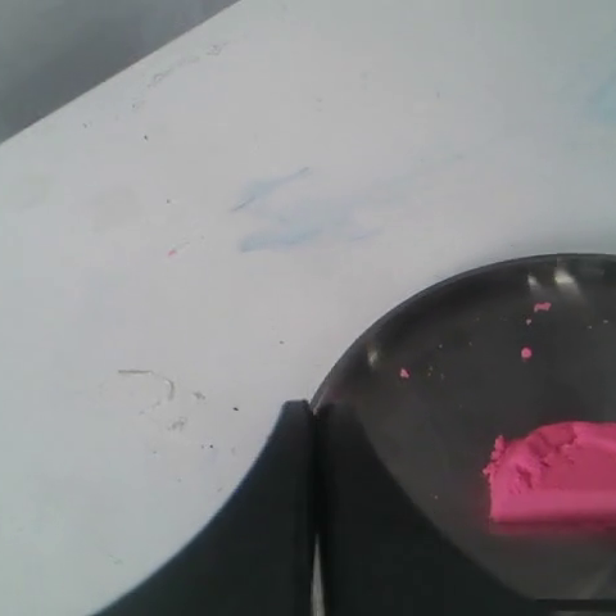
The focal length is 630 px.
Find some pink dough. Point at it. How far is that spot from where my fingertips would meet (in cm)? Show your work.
Where the fingertips would meet: at (317, 447), depth ≈ 12.0 cm
Pink dough: at (574, 471), depth ≈ 23.8 cm
Forward = object depth - fingertip depth = 23.8 - 12.0 = 11.8 cm
Right of the fingertips ≈ 9.8 cm
Down from the fingertips ≈ 4.0 cm
Straight-line distance = √(forward² + right² + down²) = √(11.8² + 9.8² + 4.0²) = 15.9 cm
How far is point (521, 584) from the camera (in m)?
0.23
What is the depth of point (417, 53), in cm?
44.7
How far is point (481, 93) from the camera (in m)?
0.41
